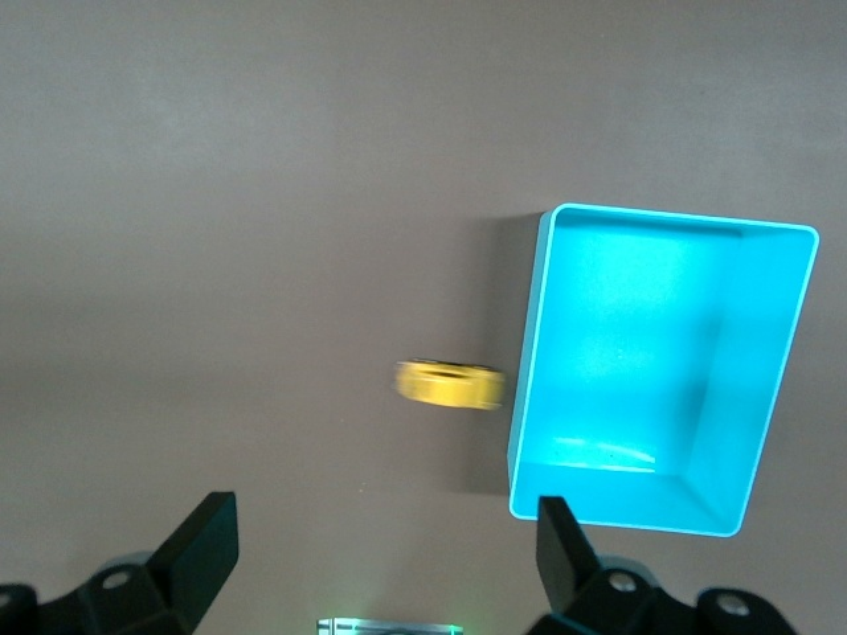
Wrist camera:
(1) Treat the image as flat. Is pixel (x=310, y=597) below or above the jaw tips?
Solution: below
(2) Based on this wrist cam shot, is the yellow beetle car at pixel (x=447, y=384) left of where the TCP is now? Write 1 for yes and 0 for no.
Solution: 0
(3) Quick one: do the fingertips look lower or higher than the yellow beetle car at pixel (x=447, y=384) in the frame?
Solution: lower
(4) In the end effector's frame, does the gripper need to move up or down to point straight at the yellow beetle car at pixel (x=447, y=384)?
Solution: down
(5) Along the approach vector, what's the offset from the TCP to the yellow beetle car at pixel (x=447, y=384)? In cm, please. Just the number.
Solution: 39.5
